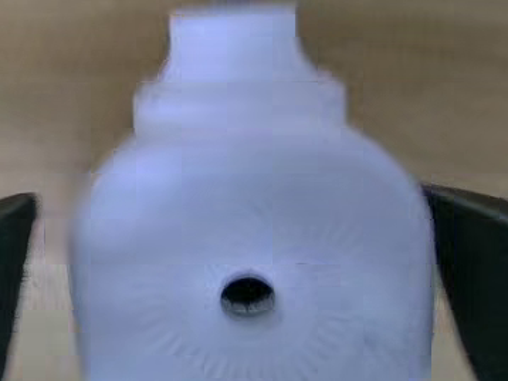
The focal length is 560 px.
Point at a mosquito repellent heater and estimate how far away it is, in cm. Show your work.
Position in the image: (250, 314)
Opposite edges: (91, 186), (417, 186)
Size in the image = 417 − 91 = 326 px
Actual size ≈ 4.9 cm
Distance from the camera = focal length × actual size ÷ size in the image = 560 × 4.9 ÷ 326 = 8.4 cm
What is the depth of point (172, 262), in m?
0.080
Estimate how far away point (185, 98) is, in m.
0.084
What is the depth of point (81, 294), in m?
0.083
